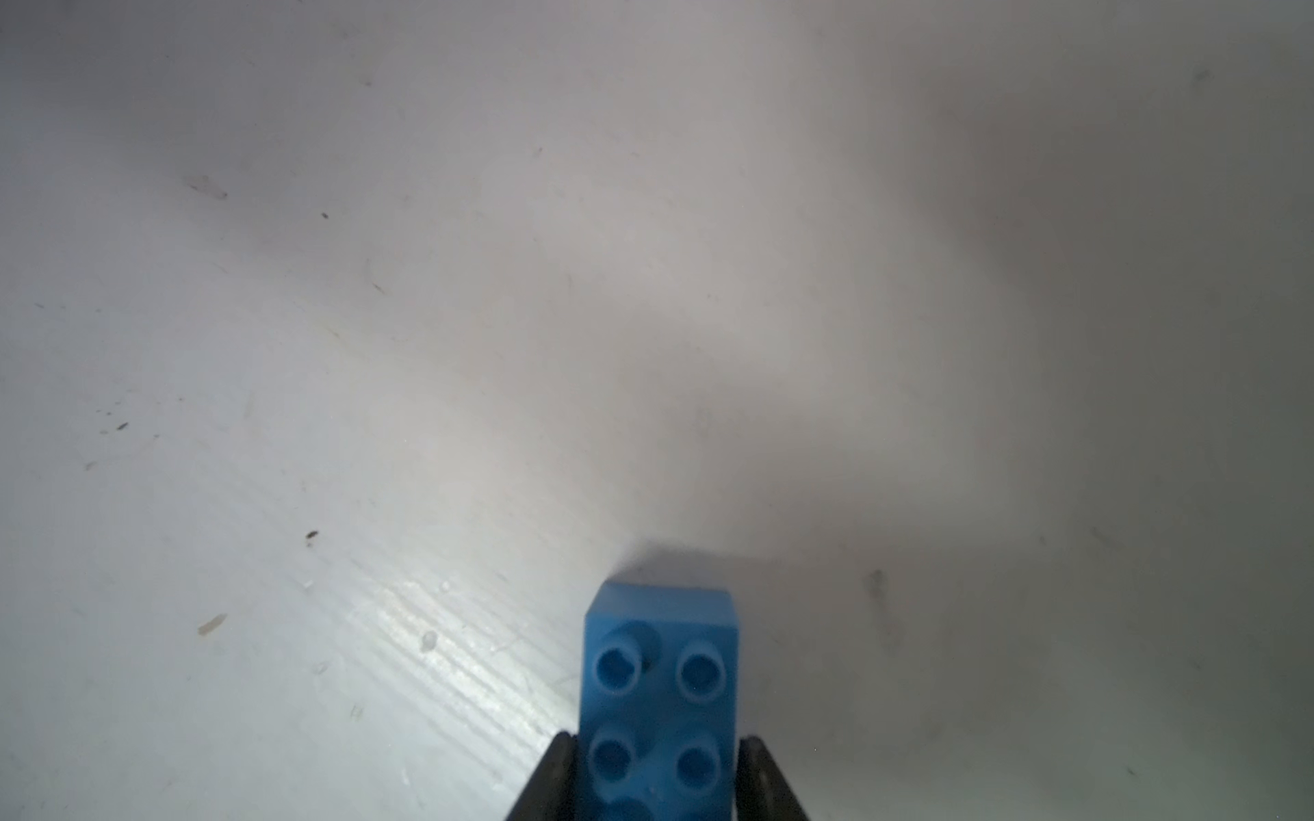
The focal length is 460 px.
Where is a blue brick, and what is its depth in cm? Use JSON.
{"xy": [654, 771], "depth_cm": 7.9}
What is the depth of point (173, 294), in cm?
11.8
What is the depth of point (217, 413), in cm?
11.8
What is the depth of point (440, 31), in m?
0.118
